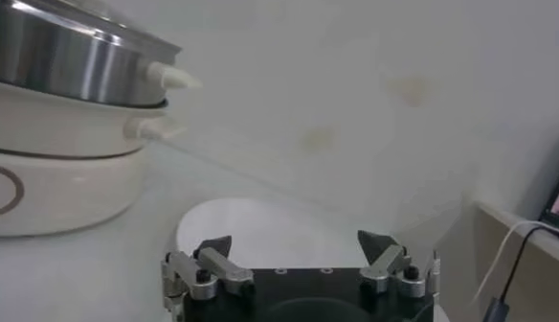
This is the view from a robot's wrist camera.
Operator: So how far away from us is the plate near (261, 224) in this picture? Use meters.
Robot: 0.511
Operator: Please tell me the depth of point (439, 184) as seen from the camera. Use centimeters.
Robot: 72.0
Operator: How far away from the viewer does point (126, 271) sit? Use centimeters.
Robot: 32.0
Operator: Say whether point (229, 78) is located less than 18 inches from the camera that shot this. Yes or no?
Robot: no
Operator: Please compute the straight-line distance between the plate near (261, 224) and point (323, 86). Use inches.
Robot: 13.5
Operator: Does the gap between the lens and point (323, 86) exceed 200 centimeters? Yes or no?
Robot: no
